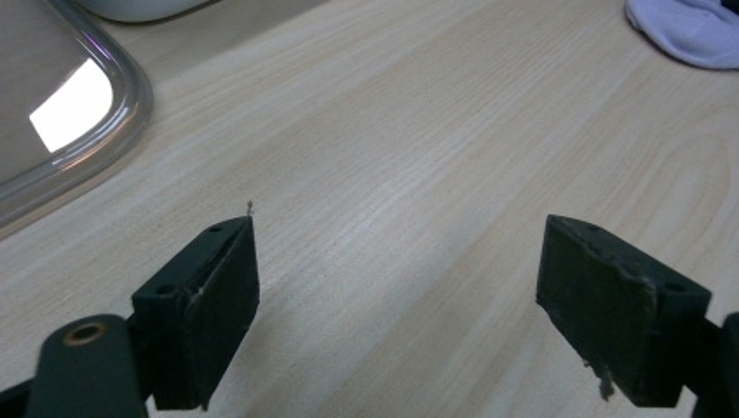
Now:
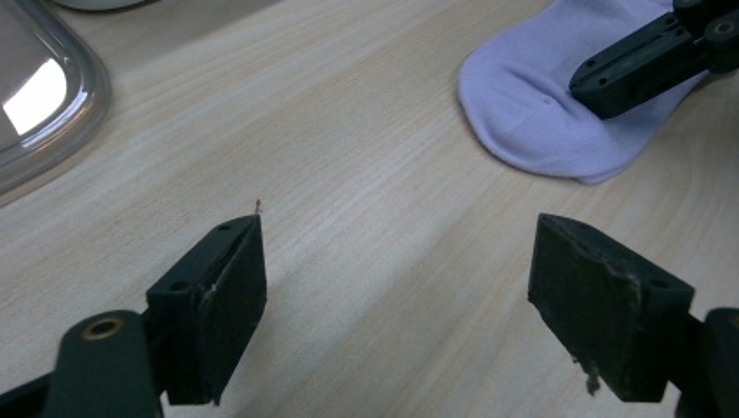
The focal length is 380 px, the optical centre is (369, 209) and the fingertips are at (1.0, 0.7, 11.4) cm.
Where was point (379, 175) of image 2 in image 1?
[412, 178]
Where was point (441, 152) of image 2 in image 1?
[473, 156]
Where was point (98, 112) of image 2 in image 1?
[140, 121]
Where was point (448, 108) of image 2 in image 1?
[479, 112]
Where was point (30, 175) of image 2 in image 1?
[78, 180]
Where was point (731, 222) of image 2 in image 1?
out of view
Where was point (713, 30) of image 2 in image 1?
out of view
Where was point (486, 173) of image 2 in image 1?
[518, 176]
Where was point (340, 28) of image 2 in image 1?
[369, 35]
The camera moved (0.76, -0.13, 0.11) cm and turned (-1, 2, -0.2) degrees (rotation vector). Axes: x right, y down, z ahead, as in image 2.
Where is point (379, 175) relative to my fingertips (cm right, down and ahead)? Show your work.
In image 1: (412, 178)
Lens distortion: small
Corrected for the turn = (412, 178) rotated by (1, -2, 0.2) degrees = (399, 172)
Shift in x = 399 - 379 = 20 px
Pixels from centre = 399 - 369 = 30 px
Depth = (focal length * move right - pixels from centre * move ahead) / shift = (380 * 0.76 - 30 * 0.11) / 20 = (288.8 - 3.3) / 20 = 285.5 / 20 = 14.3 cm
Right of the camera = (x - centre x) * depth / focal length = (379 - 369) * 14.3 / 380 = 0.4 cm
Down from the camera = (y - centre y) * depth / focal length = (175 - 209) * 14.3 / 380 = -1.3 cm
From the fingertips = (right, down, depth) - fingertips = (0.4, -1.3, 14.3) - (1.0, 0.7, 11.4) = (-0.6, -2.0, 2.9) cm
Is that point where the fingertips would close? no
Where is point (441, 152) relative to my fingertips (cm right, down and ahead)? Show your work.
In image 1: (473, 156)
Lens distortion: small
Corrected for the turn = (473, 156) rotated by (1, -2, 0.2) degrees = (459, 150)
Shift in x = 459 - 441 = 18 px
Pixels from centre = 459 - 369 = 90 px
Depth = (focal length * move right - pixels from centre * move ahead) / shift = (380 * 0.76 - 90 * 0.11) / 18 = (288.8 - 9.9) / 18 = 278.9 / 18 = 15.5 cm
Right of the camera = (x - centre x) * depth / focal length = (441 - 369) * 15.5 / 380 = 2.9 cm
Down from the camera = (y - centre y) * depth / focal length = (152 - 209) * 15.5 / 380 = -2.3 cm
From the fingertips = (right, down, depth) - fingertips = (2.9, -2.3, 15.5) - (1.0, 0.7, 11.4) = (1.9, -3.0, 4.1) cm
Is that point where the fingertips would close? no
